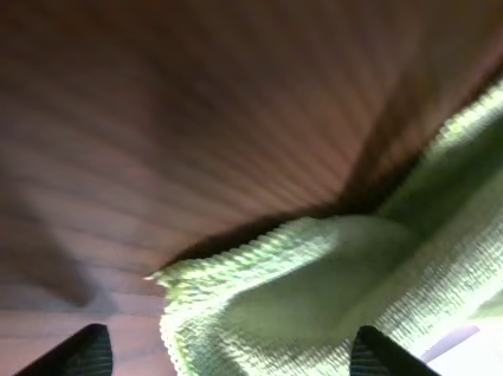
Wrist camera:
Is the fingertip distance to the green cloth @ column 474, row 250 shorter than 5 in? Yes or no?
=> yes
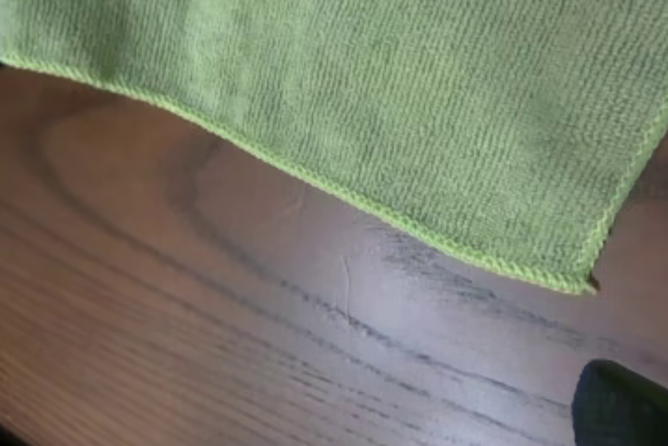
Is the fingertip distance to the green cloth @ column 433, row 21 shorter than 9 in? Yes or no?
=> yes
